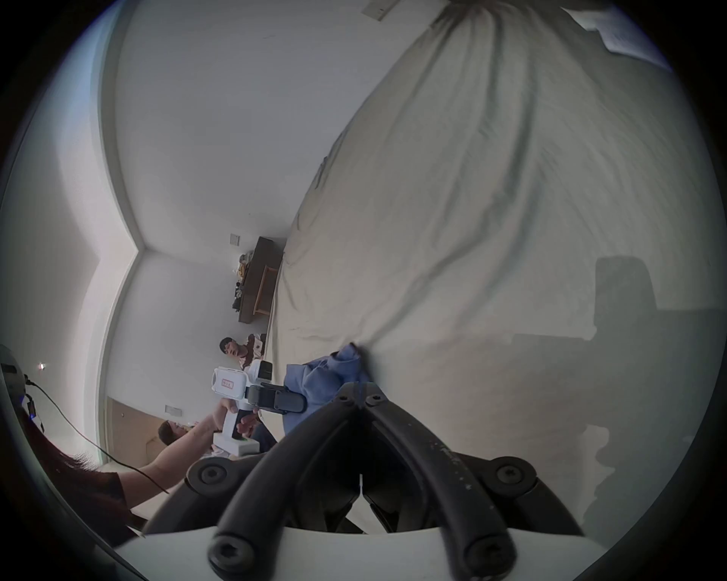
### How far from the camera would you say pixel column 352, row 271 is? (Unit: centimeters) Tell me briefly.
Pixel column 352, row 271 sits 39.6 centimeters from the camera.

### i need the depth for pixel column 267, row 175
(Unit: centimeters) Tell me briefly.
The depth of pixel column 267, row 175 is 128.5 centimeters.

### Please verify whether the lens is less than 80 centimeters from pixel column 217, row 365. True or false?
False.

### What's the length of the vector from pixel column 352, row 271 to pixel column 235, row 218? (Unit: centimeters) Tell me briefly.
The distance from pixel column 352, row 271 to pixel column 235, row 218 is 177.9 centimeters.

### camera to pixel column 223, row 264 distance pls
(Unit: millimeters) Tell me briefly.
Pixel column 223, row 264 lies at roughly 2250 millimeters from the camera.

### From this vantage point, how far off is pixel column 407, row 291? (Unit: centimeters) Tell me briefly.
Looking through the camera, pixel column 407, row 291 is about 25.2 centimeters away.

